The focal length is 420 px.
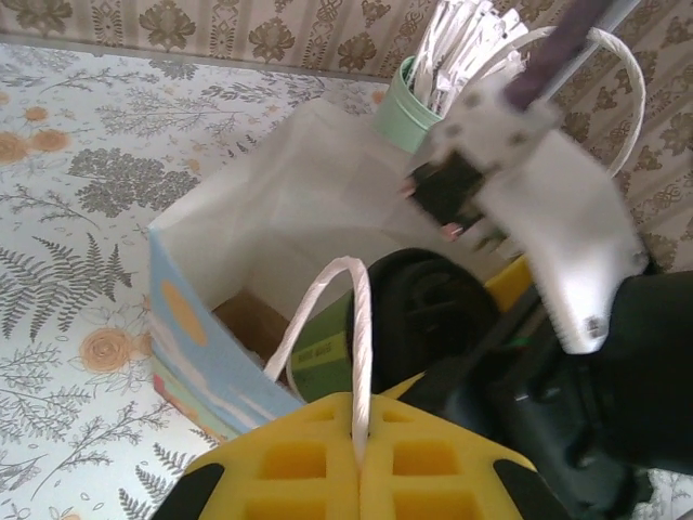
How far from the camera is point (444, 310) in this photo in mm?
188

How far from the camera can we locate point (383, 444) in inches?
2.73

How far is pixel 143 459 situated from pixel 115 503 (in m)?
0.033

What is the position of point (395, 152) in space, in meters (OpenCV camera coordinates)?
(0.025, -0.059, 0.228)

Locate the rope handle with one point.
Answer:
[363, 325]

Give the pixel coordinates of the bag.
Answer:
(255, 216)

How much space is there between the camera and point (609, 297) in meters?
0.122

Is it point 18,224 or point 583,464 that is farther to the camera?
point 18,224

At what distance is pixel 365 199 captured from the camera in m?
0.257

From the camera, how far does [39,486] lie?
30.7 cm

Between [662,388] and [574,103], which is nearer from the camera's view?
[662,388]

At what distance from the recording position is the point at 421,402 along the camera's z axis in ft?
0.391

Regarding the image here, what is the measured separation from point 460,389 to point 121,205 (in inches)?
16.82

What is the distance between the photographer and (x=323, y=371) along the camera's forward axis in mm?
200

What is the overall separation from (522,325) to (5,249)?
1.439ft

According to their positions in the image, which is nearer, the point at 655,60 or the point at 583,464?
the point at 583,464

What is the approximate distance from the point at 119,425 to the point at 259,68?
0.497 m

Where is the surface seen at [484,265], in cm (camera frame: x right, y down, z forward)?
(7.6, 0.3, 23.8)

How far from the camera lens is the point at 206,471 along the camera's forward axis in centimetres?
6.2
